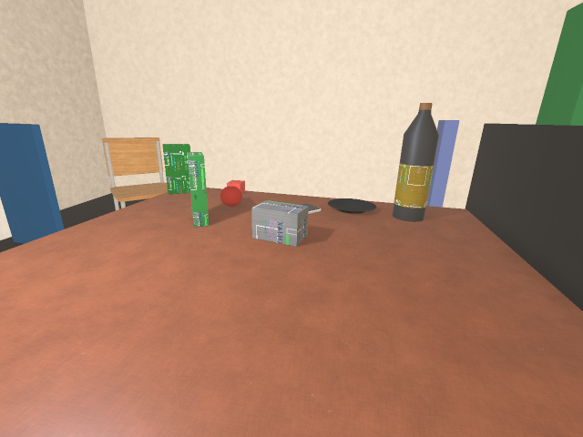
- depth to the bottle at column 416, row 167: 77.7 centimetres
- camera proximity the plate at column 352, row 205 vs the box at column 280, row 222: the box
- nearer of the spot at pixel column 454, row 290 and the spot at pixel column 403, row 212: the spot at pixel column 454, row 290
